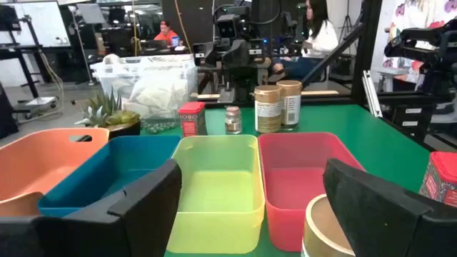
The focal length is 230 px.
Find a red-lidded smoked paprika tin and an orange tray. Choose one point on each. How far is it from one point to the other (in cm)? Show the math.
Red-lidded smoked paprika tin: at (191, 111), depth ~ 49.7 cm
Orange tray: at (45, 155), depth ~ 45.4 cm
Offset across the image ~ 29.7 cm
Depth offset = 49.7 - 45.4 = 4.3 cm
Total distance = sqrt(offset across the image**2 + depth offset**2) = sqrt(29.7**2 + 4.3**2) = 30.0 cm
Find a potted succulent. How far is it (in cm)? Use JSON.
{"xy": [103, 113], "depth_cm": 52.1}
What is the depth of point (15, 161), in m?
0.397
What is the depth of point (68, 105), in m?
2.989
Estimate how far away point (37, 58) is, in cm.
331.0
